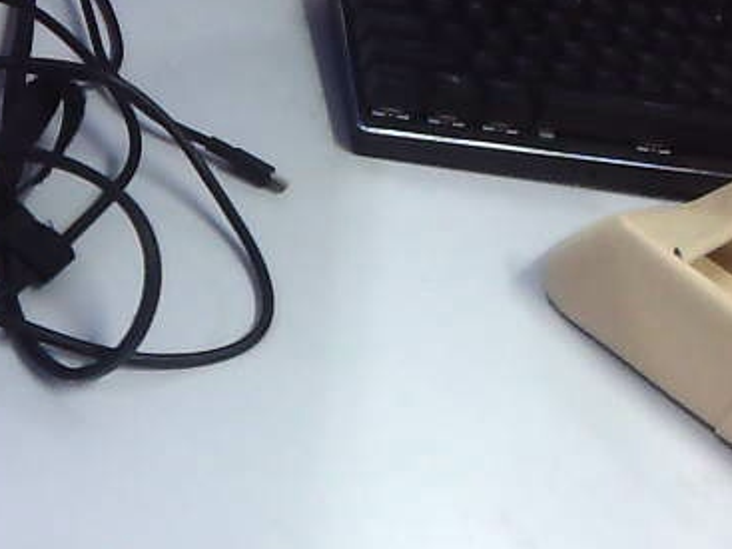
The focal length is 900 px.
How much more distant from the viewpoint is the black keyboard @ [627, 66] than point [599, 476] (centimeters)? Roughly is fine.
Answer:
The black keyboard @ [627, 66] is 13 centimeters farther back.
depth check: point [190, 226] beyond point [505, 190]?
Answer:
no
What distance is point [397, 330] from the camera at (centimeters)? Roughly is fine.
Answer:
The depth is 30 centimeters.
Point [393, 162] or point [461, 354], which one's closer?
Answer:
Point [461, 354], I think.
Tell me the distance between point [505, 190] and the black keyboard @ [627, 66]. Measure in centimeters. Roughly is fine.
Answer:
Roughly 9 centimeters.
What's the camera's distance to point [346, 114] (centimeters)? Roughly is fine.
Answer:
Depth: 38 centimeters.
